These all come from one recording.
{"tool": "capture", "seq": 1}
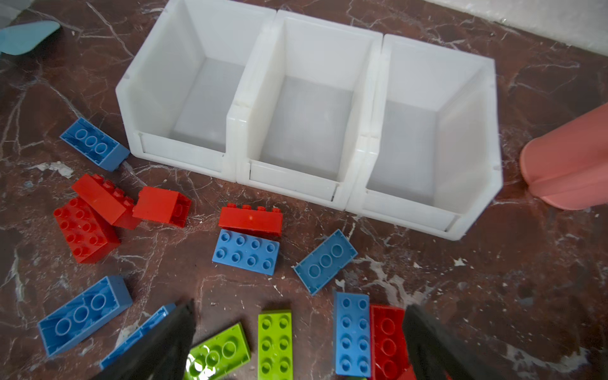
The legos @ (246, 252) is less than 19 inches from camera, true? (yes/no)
yes
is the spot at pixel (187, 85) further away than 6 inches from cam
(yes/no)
yes
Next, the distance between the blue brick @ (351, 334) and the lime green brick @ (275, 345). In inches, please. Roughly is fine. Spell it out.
three inches
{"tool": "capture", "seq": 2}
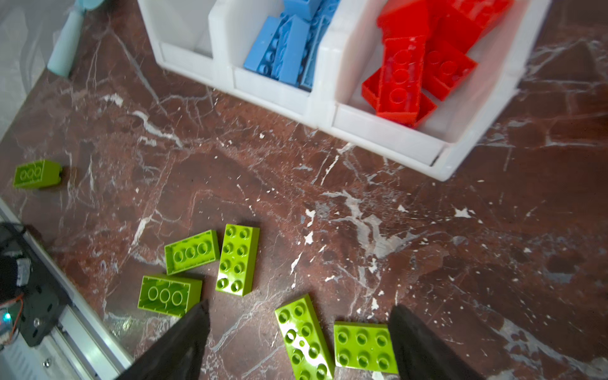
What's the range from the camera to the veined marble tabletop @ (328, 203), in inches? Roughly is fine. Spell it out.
nine inches
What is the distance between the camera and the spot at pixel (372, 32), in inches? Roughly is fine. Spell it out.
eight inches
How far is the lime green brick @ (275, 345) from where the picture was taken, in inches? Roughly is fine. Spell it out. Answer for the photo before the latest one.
eight inches
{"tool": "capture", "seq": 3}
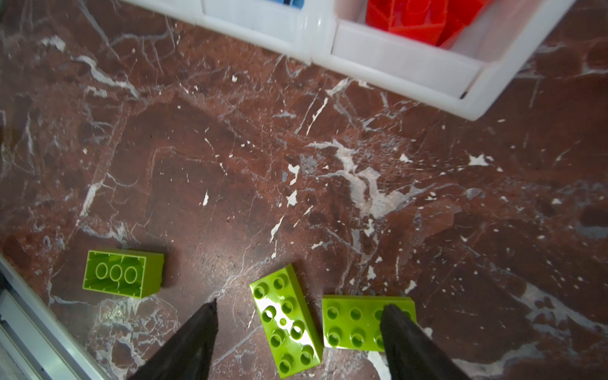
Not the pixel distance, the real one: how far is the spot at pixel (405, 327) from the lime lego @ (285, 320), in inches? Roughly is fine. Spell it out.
four inches
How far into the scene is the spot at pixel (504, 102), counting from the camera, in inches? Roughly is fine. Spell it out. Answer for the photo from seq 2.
five inches
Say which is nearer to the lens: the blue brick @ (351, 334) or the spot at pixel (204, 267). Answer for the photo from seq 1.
the blue brick @ (351, 334)
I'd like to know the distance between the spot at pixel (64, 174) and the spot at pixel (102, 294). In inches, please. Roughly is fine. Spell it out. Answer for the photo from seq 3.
five inches
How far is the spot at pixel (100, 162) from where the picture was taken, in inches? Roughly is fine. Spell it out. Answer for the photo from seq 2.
thirteen inches
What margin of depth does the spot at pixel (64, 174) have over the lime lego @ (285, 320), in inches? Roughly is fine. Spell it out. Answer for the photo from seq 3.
four inches
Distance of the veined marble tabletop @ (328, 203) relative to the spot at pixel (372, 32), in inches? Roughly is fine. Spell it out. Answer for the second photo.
six inches
